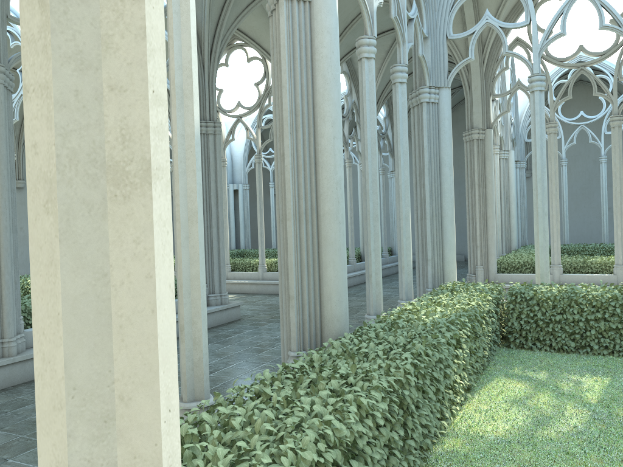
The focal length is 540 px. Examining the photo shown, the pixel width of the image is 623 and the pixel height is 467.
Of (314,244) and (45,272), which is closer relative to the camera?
(45,272)

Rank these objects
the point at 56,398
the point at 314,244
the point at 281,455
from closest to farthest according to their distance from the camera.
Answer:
the point at 56,398 < the point at 281,455 < the point at 314,244

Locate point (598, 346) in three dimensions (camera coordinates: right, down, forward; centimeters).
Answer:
(374, 147, 702)

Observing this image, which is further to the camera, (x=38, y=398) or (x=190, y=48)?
(x=190, y=48)

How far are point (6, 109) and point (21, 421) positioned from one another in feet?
13.0

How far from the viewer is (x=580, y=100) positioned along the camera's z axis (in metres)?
23.3

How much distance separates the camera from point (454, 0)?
8726 mm

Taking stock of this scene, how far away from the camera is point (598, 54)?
39.1 ft

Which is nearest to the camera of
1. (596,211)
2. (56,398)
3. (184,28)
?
(56,398)

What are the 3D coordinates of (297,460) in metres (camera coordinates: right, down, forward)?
(-0.06, 1.01, 2.41)

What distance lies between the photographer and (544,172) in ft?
27.0

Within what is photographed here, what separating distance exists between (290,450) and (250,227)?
2886cm

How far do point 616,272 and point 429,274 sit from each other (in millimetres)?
5671

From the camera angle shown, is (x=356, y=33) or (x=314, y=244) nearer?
(x=314, y=244)

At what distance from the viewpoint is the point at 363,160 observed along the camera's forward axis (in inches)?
251

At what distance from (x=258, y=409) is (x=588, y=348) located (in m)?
5.51

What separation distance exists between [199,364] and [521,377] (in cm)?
424

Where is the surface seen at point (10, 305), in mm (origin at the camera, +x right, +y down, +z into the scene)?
(-3832, 916, 6859)

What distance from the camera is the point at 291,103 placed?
15.1ft

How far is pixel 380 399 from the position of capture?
3138 millimetres

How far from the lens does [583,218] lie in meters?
23.4

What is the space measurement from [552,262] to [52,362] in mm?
13170

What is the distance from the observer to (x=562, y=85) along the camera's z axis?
73.2ft
